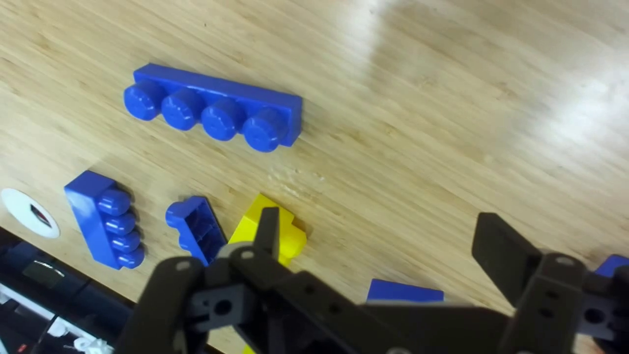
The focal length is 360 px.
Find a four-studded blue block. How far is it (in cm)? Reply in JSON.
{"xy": [234, 107], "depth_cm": 24.9}
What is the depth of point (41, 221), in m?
0.512
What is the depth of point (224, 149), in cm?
31.1
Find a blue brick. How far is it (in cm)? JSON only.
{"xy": [190, 218], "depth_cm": 34.6}
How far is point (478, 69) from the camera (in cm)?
20.4
